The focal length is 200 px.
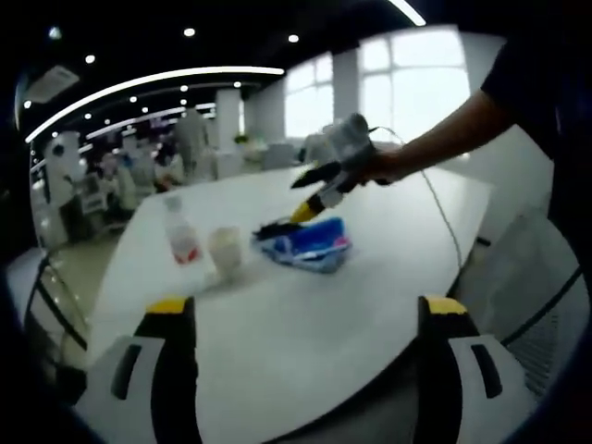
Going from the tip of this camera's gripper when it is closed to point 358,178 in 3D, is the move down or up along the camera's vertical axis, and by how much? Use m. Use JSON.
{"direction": "up", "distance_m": 0.111}

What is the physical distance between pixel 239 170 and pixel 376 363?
3.316m

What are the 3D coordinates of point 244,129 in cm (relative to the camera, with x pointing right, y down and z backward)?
(-184.5, -269.3, -548.5)

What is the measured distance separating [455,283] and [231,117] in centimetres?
596.1

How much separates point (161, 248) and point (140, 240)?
12.8 cm

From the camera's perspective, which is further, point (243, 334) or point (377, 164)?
point (377, 164)

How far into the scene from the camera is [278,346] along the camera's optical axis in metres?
0.219

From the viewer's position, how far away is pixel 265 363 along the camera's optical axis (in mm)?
194

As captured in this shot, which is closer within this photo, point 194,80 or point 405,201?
point 405,201

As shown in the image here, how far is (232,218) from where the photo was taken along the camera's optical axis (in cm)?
58.9

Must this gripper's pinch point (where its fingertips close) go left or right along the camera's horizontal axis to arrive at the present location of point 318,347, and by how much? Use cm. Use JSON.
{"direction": "right", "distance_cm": 2.1}

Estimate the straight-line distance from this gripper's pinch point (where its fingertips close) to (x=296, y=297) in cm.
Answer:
19.9

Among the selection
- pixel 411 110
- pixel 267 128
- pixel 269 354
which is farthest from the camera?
pixel 267 128

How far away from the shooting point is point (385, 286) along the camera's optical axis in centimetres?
31.8

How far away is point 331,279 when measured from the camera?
345 millimetres

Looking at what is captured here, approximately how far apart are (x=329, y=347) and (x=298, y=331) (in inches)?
1.98

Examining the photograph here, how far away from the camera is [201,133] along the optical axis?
231.7cm

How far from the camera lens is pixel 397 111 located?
7.262 ft

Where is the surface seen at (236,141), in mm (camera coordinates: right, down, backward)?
(-1275, -1425, -3352)

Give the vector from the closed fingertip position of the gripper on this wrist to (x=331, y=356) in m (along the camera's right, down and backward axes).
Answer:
(0.037, 0.127, -0.079)

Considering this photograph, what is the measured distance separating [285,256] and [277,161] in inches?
56.13

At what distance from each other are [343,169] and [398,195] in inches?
23.49

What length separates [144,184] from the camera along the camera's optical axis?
1965 millimetres

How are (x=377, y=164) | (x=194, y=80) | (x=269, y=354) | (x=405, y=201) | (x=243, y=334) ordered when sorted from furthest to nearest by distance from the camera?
(x=194, y=80), (x=405, y=201), (x=377, y=164), (x=243, y=334), (x=269, y=354)

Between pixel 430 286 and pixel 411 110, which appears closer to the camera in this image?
pixel 430 286

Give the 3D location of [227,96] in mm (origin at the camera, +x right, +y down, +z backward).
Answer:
(-2219, -3457, -4580)

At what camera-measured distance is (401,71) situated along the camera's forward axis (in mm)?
1891
